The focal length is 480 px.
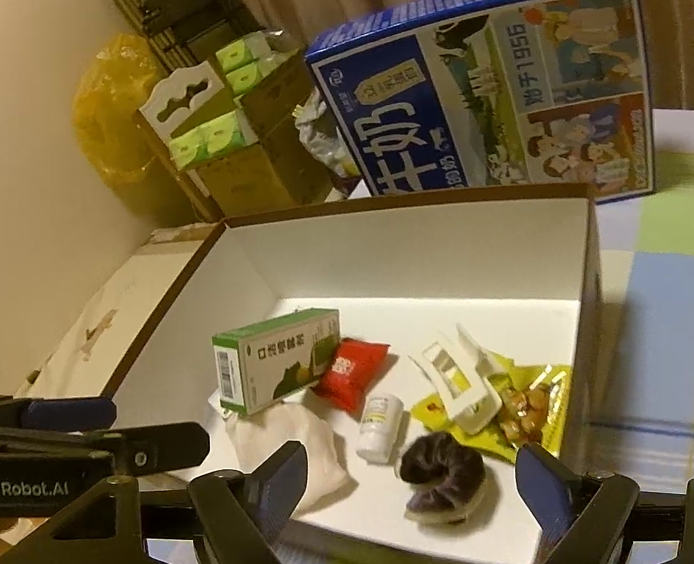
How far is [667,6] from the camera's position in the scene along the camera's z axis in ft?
3.293

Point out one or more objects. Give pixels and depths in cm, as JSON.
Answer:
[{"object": "dark scrunchie", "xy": [442, 474], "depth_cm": 28.5}]

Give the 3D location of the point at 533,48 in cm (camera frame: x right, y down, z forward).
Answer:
(14.2, -19.1, 33.7)

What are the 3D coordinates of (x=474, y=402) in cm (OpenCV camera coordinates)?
(8.0, 7.6, 29.3)

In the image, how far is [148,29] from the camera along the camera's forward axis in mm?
1466

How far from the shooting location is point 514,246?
0.347 metres

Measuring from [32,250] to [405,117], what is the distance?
1.448 m

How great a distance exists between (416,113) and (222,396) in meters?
0.276

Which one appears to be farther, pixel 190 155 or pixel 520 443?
pixel 190 155

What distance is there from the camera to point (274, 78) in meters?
1.200

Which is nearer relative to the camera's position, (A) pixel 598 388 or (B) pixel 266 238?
(A) pixel 598 388

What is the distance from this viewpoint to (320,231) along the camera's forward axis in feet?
1.391

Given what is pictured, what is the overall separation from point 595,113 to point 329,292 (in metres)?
0.306

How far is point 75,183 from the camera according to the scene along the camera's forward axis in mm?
1440

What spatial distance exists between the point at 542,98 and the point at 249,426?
0.352 m

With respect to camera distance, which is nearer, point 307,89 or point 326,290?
point 326,290

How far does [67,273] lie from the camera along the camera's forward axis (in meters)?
1.469

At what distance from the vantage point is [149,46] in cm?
140.4
